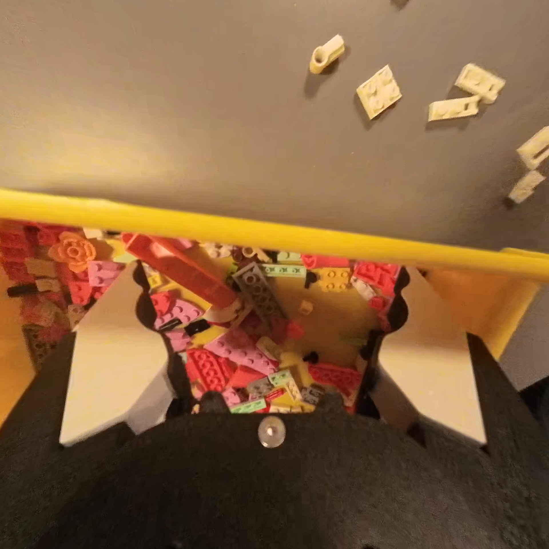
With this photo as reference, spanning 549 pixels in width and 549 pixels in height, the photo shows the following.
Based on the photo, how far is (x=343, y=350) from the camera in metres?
0.17

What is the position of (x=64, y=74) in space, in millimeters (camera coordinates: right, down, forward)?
(-106, -101, 116)

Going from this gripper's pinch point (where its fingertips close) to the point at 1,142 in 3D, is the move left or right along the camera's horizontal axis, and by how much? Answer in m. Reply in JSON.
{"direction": "left", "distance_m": 0.150}

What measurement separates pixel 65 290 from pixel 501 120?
0.28 meters

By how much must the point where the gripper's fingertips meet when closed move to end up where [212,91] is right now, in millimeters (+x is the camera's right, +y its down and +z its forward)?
(-33, -79, -33)

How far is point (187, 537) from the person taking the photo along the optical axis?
37 mm

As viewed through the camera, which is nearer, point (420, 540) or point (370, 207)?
point (420, 540)

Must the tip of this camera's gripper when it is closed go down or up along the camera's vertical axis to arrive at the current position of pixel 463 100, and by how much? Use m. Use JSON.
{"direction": "up", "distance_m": 0.074}

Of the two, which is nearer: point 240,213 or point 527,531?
point 527,531

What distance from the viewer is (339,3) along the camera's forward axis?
4.25 inches

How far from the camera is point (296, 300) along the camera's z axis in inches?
6.15

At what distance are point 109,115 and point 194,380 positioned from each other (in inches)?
6.92

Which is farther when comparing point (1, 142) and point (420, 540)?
point (1, 142)

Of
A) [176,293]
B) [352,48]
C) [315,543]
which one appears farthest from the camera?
[176,293]

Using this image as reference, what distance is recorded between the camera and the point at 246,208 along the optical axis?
0.455 feet

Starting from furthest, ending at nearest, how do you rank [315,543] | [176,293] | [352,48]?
1. [176,293]
2. [352,48]
3. [315,543]

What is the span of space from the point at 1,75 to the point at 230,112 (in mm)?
116

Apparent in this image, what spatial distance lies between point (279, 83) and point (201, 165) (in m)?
0.06

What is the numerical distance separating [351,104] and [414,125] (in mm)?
36

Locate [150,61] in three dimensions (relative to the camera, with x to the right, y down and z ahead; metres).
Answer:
(-0.062, -0.106, 0.115)

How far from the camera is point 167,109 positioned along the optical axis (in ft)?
0.40

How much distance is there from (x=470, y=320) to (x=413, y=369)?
7.7 cm

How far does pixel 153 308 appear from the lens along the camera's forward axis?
10.1 cm

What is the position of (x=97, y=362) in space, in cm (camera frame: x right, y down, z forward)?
(-5.3, 2.6, 6.8)

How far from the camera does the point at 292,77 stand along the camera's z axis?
117 millimetres

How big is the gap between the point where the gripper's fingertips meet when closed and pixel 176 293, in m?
0.07

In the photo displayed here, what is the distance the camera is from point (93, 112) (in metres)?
0.12
